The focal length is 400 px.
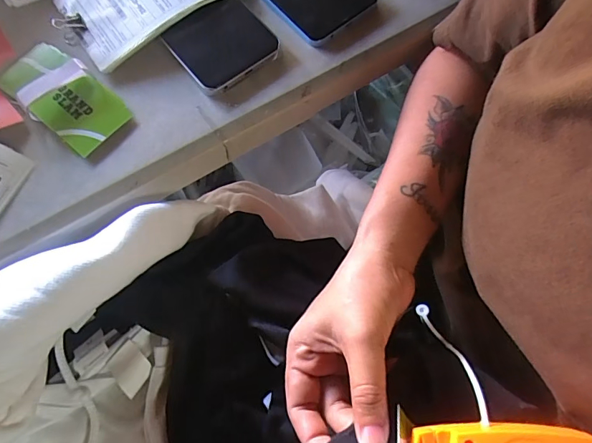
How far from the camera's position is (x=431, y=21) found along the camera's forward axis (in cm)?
34.2

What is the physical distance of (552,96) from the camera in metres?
0.196

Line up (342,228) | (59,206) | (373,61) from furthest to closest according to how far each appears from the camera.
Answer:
1. (342,228)
2. (373,61)
3. (59,206)

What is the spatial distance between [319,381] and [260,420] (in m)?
0.073

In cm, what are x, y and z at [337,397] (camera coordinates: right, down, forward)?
(2.6, 11.3, 27.2)

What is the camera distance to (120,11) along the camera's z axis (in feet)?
1.074

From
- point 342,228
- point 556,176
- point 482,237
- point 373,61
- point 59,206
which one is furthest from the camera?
point 342,228

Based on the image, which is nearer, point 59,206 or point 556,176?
point 556,176

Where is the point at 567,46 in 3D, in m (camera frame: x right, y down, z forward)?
(0.137, -0.089, 0.198)

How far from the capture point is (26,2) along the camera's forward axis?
338 mm

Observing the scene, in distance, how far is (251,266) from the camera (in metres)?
0.323

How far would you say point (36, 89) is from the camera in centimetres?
30.9

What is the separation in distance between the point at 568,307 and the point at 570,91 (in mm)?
109

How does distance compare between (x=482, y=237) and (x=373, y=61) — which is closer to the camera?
(x=482, y=237)

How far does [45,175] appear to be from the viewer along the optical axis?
0.303 m

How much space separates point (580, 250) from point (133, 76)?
0.329 metres

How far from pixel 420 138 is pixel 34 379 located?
0.333m

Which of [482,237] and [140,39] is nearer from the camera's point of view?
[482,237]

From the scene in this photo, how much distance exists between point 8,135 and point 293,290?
0.824 ft

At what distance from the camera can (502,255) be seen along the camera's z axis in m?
0.245

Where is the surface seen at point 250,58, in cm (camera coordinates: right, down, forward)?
(-3.8, -13.5, 32.2)

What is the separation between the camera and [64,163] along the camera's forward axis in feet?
1.000

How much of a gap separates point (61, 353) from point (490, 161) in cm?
33.3
